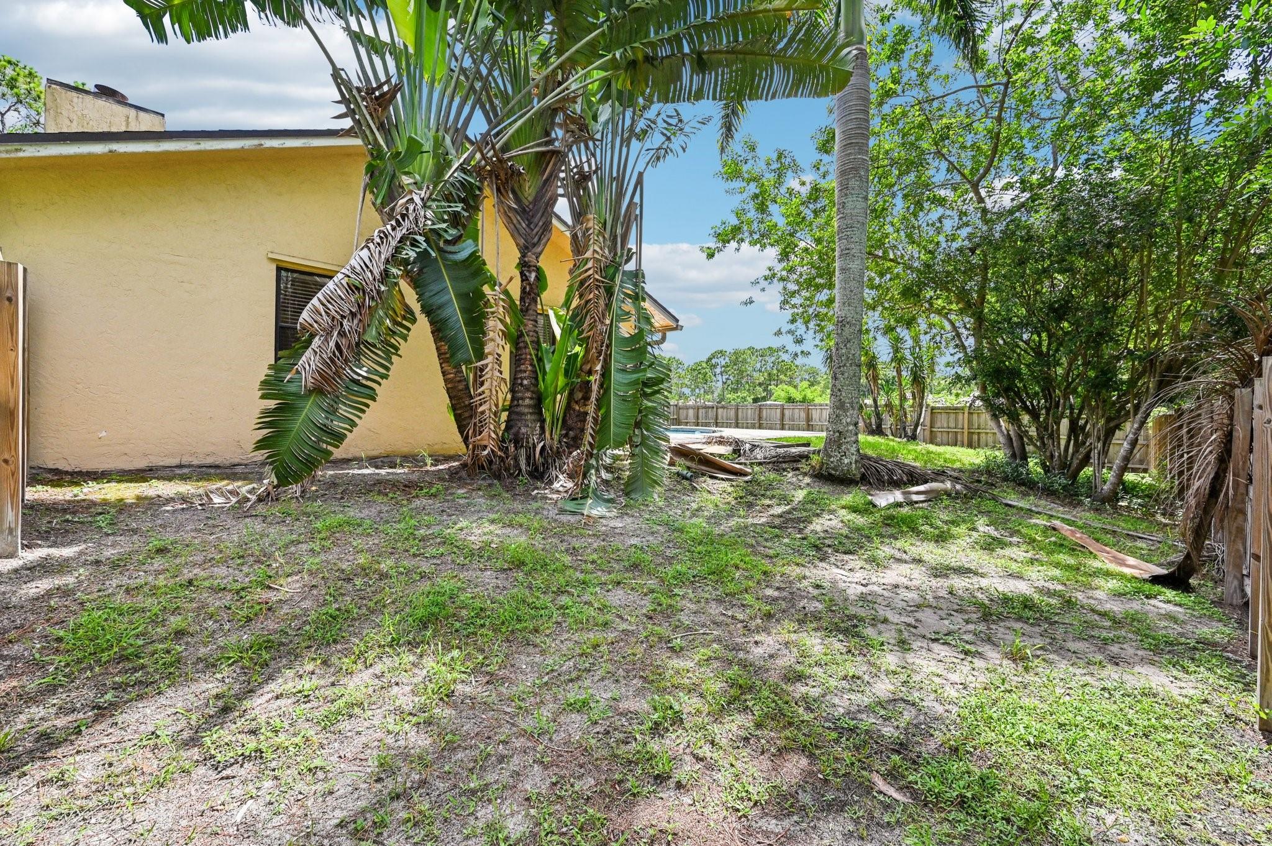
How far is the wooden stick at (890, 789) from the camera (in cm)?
188.0
